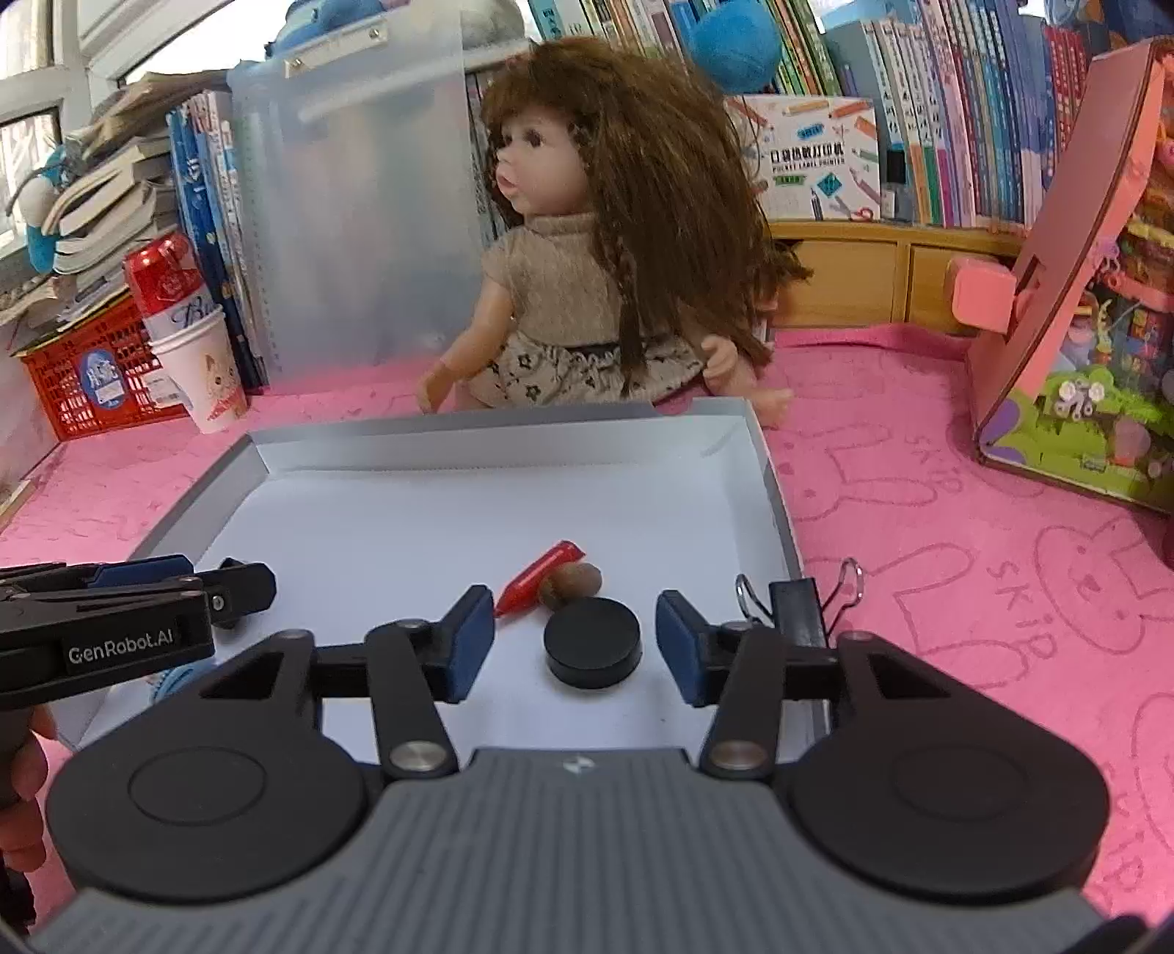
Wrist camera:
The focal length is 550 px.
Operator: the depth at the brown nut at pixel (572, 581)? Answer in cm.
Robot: 19.9 cm.
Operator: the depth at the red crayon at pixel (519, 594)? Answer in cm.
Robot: 20.3 cm.
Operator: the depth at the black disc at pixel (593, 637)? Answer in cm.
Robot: 18.0 cm.
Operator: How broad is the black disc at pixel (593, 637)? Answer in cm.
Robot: 3.2 cm.
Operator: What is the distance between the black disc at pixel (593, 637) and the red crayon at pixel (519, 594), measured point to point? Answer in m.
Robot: 0.037 m.
